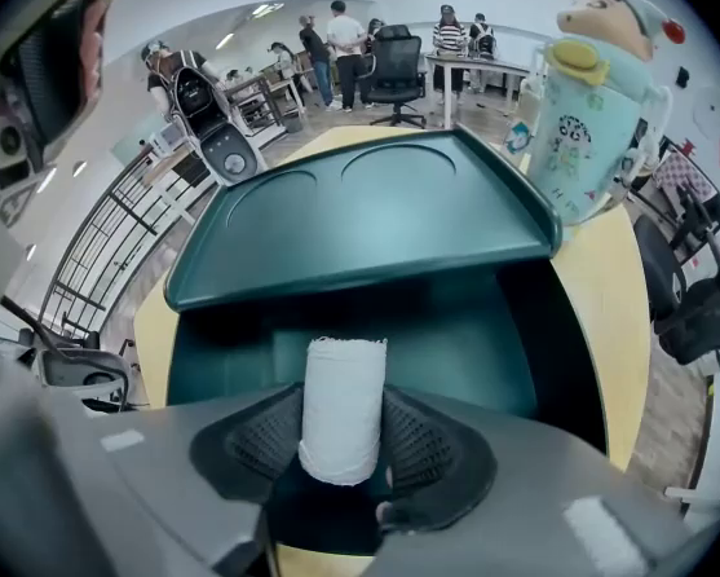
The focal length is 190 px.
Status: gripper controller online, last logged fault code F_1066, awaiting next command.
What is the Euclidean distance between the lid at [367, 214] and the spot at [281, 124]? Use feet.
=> 11.9
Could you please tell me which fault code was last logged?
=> The last logged fault code was F_1066.
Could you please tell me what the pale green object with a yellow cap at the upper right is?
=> A decorated drinking cup
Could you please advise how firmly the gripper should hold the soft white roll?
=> Gently, without squashing it
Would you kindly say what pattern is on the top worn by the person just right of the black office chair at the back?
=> Dark and light horizontal stripes
